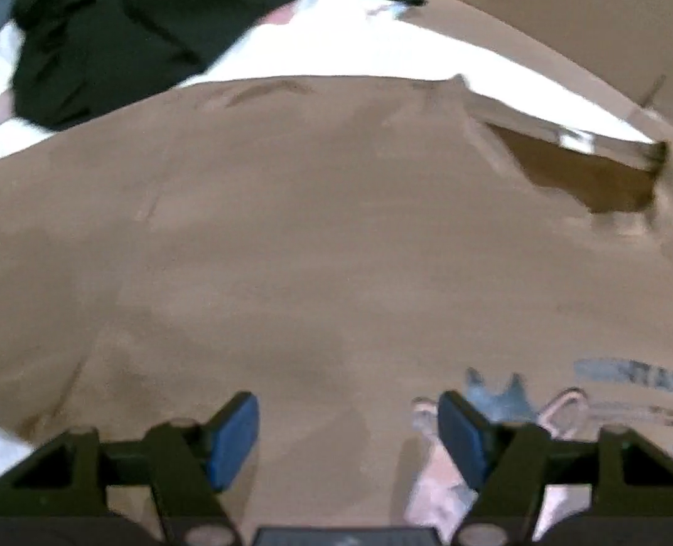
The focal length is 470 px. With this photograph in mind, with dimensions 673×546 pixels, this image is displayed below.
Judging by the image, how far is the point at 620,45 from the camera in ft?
1.25

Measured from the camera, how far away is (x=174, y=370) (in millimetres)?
198

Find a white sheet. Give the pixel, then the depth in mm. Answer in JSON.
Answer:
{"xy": [326, 37], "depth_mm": 319}

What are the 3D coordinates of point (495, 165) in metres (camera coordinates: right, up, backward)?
(0.102, 0.069, -0.279)

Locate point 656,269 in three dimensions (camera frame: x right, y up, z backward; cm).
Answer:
(21.2, 0.4, -25.5)

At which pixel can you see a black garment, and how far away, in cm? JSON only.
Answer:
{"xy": [150, 13], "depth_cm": 26.5}

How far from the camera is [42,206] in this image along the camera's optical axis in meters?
0.23

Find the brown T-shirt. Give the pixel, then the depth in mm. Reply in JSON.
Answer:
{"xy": [288, 239], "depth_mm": 237}

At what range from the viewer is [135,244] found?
8.89 inches

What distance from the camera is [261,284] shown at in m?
0.22

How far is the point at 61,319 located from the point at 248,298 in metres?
0.10

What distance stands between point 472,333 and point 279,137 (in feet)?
0.51

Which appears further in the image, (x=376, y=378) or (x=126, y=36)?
(x=126, y=36)

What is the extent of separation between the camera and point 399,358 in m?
0.21

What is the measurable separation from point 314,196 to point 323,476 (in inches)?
5.70

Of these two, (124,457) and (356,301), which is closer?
(124,457)

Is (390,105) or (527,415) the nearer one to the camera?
(527,415)

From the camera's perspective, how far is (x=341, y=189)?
0.833 ft

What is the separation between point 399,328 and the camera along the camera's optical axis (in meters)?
0.22

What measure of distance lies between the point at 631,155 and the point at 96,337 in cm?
38.5
